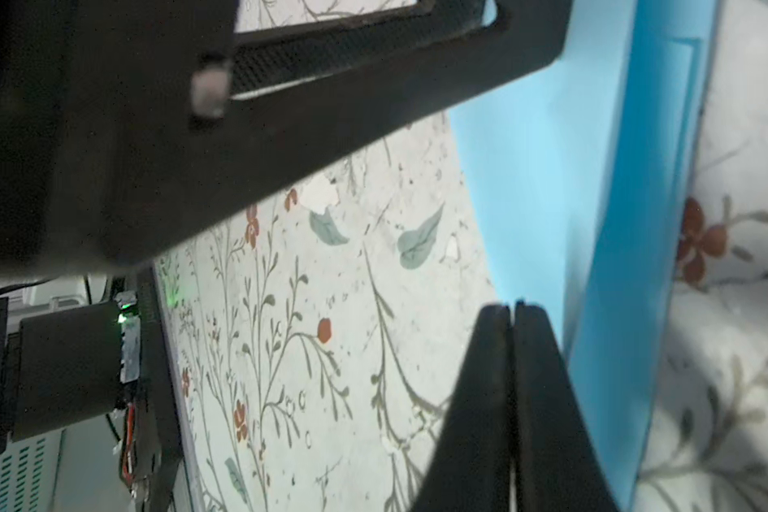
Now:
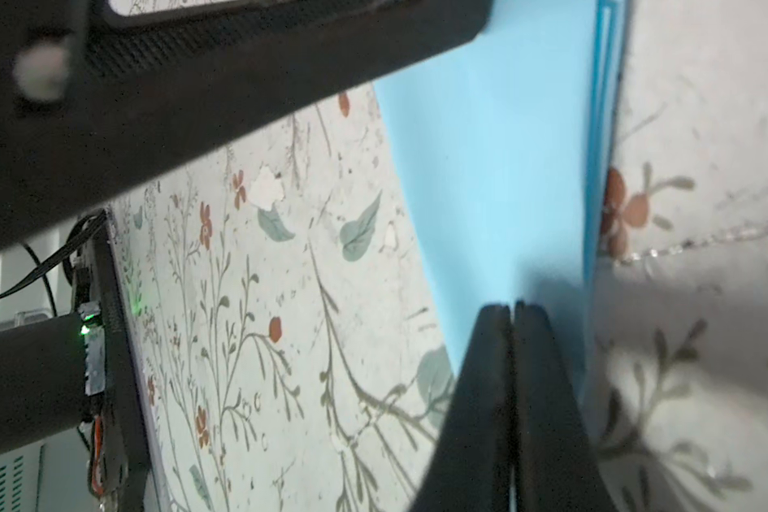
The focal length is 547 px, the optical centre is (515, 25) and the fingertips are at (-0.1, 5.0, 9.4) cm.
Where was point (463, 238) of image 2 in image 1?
[531, 255]
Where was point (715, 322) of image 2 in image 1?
out of view
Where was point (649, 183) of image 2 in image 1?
[729, 215]
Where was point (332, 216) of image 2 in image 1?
[390, 224]
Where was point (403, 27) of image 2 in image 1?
[491, 53]
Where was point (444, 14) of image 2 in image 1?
[526, 41]
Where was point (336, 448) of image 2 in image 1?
[386, 449]
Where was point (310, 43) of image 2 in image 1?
[412, 67]
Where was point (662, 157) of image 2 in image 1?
[743, 191]
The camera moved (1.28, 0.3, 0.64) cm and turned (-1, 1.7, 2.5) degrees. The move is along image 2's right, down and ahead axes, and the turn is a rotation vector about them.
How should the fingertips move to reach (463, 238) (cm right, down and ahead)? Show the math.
In image 1: (531, 255)
Lens distortion: small
With the camera's turn undone = (531, 255) rotated by (1, -1.7, -2.5) degrees = (524, 243)
Shift in x = 524 − 463 = 61 px
Pixels from centre = 524 − 515 = 9 px
Depth = (focal length × move right − pixels from centre × move ahead) ÷ shift = (547 × 1.28 − 9 × 0.64) ÷ 61 = (700.16 − 5.76) ÷ 61 = 694.4 ÷ 61 = 11.4 cm
Right of the camera ≈ -1.1 cm
Down from the camera ≈ 4.2 cm
From the fingertips = (right, down, depth) − fingertips = (-1.1, 4.2, 11.4) − (-0.1, 5.0, 9.4) = (-1.0, -0.8, 2.0) cm
If I closed now, would that point be between the fingertips? no
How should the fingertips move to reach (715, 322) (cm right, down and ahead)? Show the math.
In image 1: out of view, so can't triangulate
Depth ≈ 7.6 cm
Right of the camera ≈ 2.8 cm
Down from the camera ≈ 3.9 cm
From the fingertips = (right, down, depth) − fingertips = (2.8, 3.9, 7.6) − (-0.1, 5.0, 9.4) = (2.9, -1.1, -1.8) cm
If I closed now, would that point be between the fingertips? no
